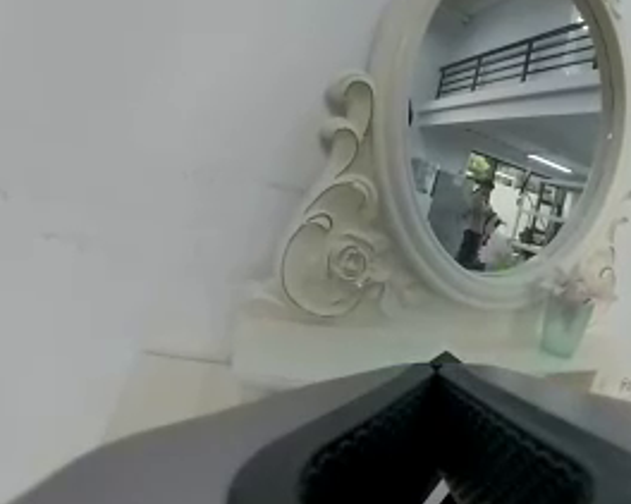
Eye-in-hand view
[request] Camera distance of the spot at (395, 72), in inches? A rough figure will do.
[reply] 16
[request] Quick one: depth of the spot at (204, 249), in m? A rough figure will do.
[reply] 0.49
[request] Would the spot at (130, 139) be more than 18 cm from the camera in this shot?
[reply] yep
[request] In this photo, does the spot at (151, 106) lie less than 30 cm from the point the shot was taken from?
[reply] nope
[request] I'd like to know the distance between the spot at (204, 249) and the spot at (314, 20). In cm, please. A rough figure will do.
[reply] 33
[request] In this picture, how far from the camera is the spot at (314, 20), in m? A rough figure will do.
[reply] 0.42
